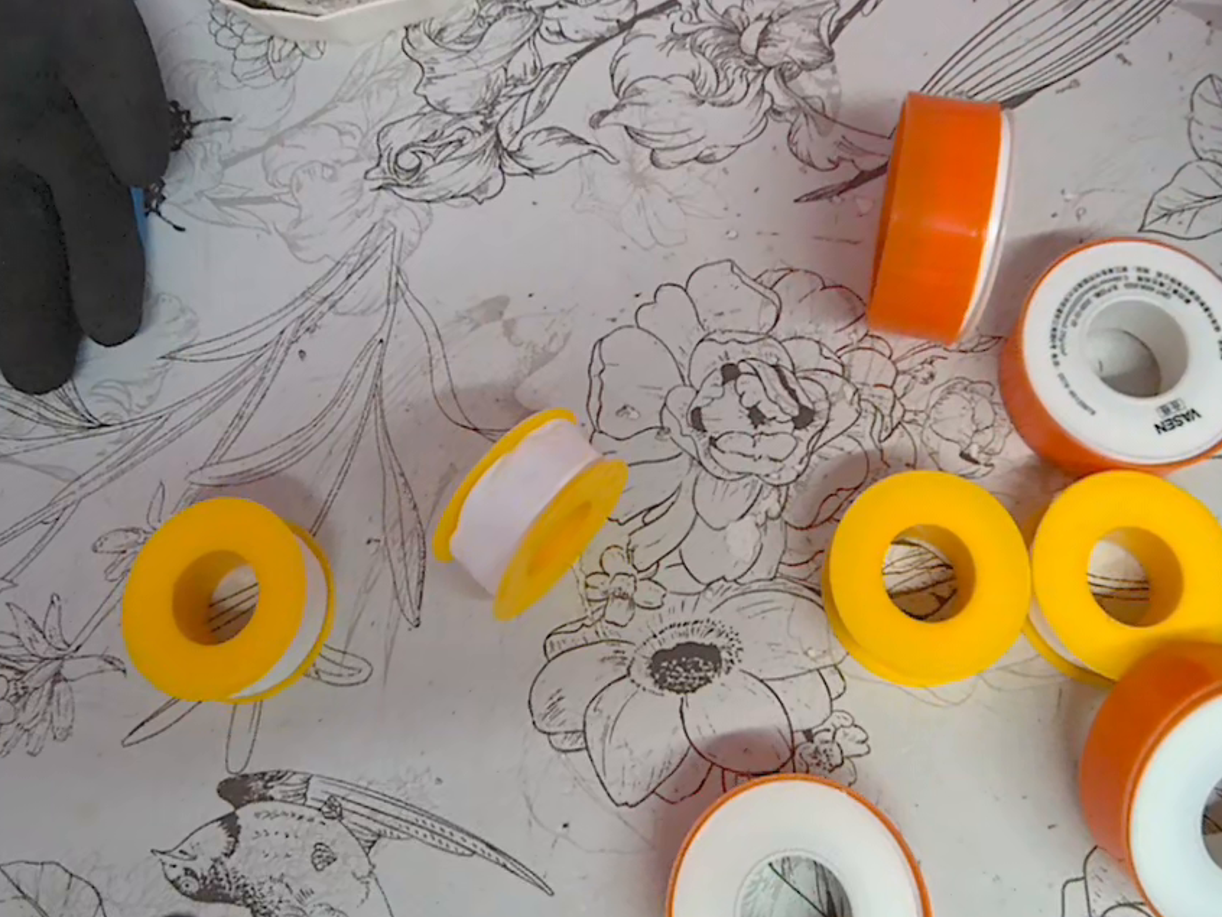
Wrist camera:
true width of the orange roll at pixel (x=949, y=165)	34 millimetres.
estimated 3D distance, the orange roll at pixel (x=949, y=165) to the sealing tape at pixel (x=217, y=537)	246 millimetres.
